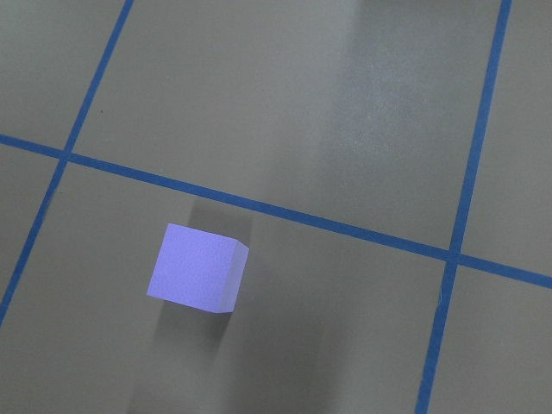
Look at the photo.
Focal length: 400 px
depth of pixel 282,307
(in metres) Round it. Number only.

0.37

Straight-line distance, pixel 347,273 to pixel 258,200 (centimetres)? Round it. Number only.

11

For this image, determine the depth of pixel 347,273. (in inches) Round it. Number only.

14

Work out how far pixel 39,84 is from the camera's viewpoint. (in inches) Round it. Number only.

18

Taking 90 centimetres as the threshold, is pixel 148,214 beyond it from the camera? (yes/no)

No.

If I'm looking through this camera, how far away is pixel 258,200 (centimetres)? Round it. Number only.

39

